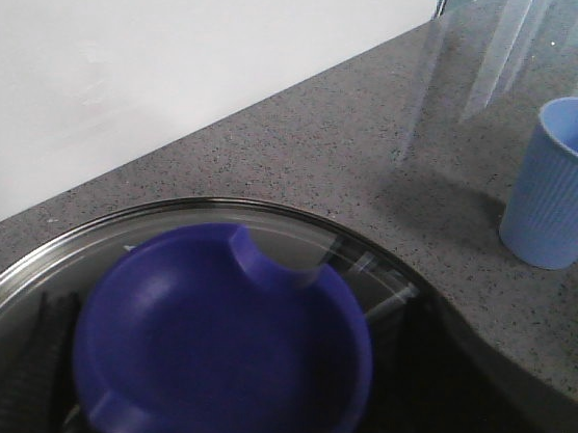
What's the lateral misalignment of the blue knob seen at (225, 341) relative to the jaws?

left by 0.4 cm

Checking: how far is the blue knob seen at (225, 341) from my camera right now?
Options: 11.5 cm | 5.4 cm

11.5 cm

